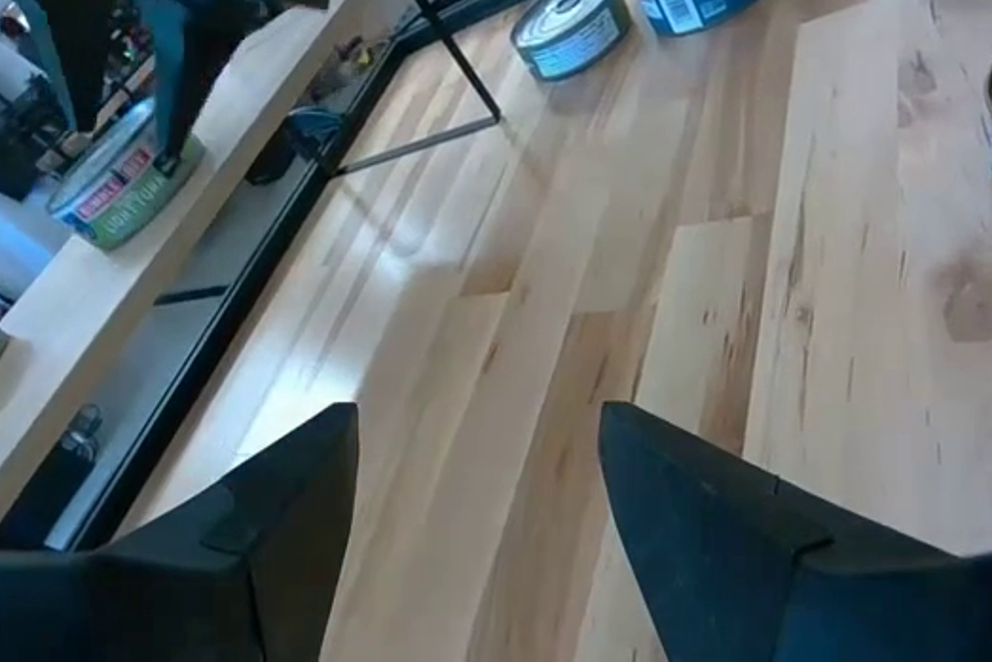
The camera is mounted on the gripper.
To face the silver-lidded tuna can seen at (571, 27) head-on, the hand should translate 3 inches right and 4 inches up.
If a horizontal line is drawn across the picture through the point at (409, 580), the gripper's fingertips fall above it.
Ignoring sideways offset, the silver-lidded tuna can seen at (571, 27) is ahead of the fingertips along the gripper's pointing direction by 15 inches.
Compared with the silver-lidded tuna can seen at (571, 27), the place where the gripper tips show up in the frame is lower.
